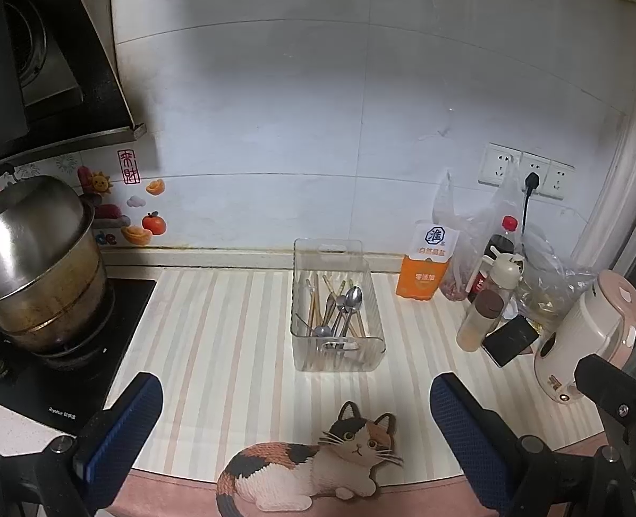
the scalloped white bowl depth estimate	Not found
the domed lid z-depth	35.2 cm
orange salt bag pixel	[425, 268]
farther object (the surface at [188, 67] | the black phone)	The black phone
the surface at [81, 78] depth	35.6 cm
distance camera to the surface at [312, 43]	45.8 cm
